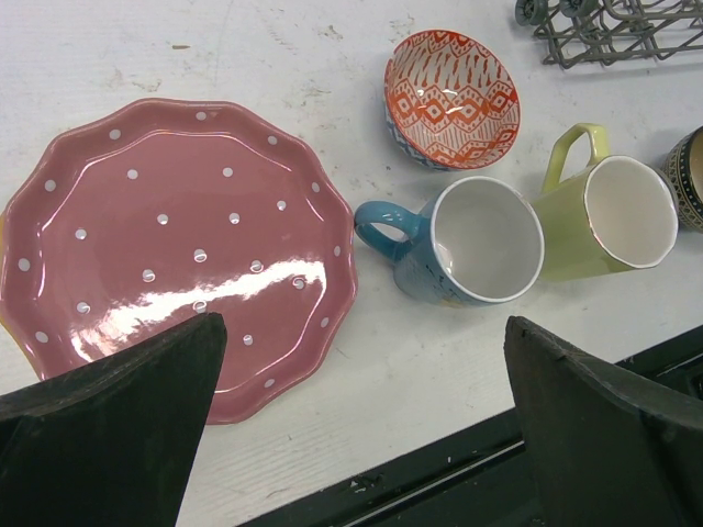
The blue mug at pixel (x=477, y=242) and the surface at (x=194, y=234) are 198 mm apart.
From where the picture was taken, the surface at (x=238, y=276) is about 298 mm away.
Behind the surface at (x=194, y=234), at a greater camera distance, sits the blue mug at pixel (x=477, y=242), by 56 mm.
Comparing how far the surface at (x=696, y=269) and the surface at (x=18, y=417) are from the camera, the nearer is the surface at (x=18, y=417).
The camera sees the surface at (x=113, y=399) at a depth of 90 mm.
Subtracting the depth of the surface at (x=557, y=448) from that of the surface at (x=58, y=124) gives 235 mm.
